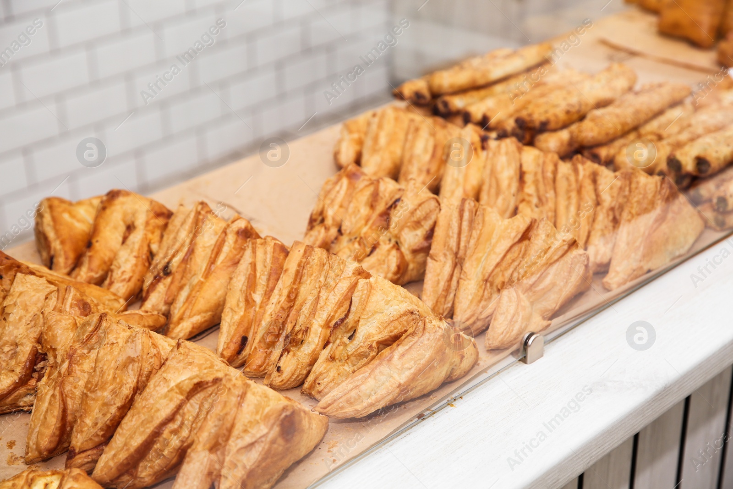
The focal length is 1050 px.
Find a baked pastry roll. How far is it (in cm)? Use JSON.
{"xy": [404, 370], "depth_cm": 77.3}
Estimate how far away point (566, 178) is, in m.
1.003
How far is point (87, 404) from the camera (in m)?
0.732
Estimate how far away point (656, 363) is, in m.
0.875
